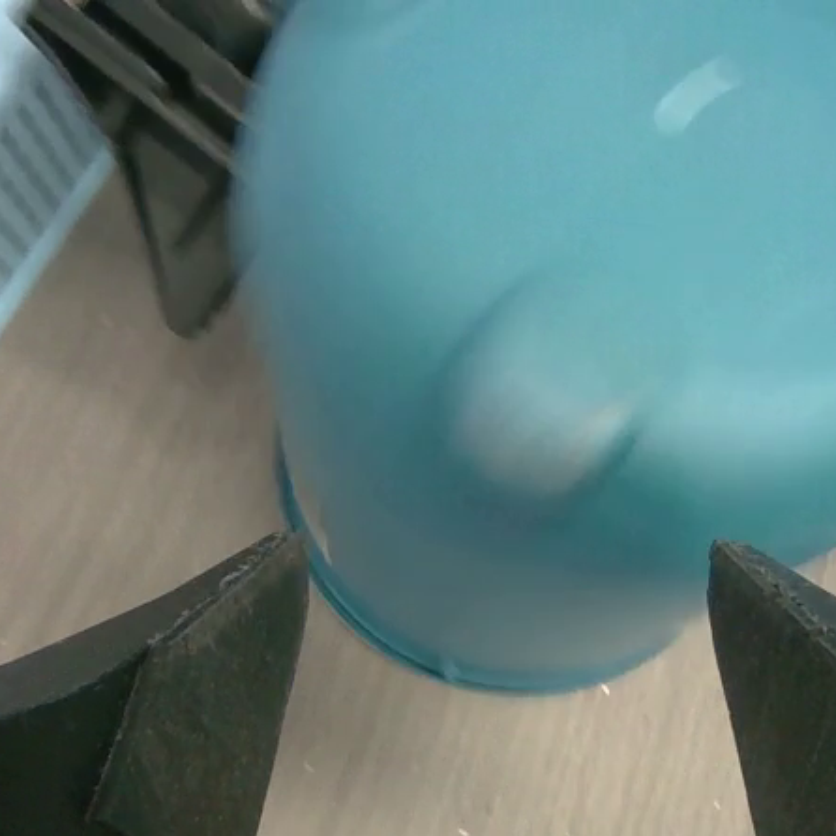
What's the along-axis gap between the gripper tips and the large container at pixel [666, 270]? 3.5 centimetres.
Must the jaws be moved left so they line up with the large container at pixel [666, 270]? Nope.
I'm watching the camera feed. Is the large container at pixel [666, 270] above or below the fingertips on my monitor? Above.
